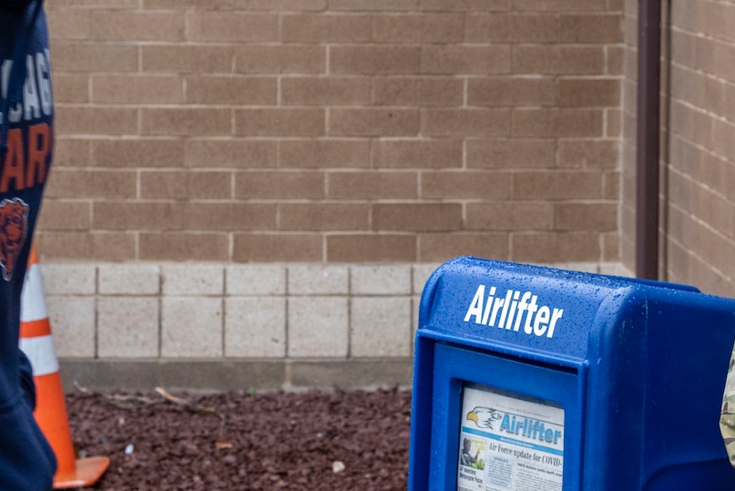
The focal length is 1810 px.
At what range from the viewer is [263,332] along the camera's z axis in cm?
753

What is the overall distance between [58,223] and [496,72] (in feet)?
6.24

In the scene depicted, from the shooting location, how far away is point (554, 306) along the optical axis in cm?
291

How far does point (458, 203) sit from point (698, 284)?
1411mm

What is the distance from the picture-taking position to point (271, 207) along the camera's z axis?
7449 millimetres

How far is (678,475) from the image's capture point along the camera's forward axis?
2932 millimetres

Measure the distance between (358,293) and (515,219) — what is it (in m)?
0.72

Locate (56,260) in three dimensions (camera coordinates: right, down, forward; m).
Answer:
(-1.28, 0.06, 7.45)

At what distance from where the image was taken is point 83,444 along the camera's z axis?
6.94 metres

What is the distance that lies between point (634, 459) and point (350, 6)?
4.69m

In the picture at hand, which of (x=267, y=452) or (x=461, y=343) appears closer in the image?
(x=461, y=343)

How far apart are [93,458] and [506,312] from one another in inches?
157

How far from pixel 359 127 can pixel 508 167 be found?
2.10 feet

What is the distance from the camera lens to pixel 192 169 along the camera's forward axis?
7424 mm

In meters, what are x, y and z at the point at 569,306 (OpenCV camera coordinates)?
(0.32, 0.10, 2.88)

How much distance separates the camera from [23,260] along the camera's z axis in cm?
231

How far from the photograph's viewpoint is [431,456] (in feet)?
10.3

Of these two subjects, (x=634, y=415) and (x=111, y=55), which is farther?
(x=111, y=55)

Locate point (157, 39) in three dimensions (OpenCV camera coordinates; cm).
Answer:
(-85, -83, 733)

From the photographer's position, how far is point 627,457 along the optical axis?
285cm

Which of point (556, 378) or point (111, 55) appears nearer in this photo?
point (556, 378)
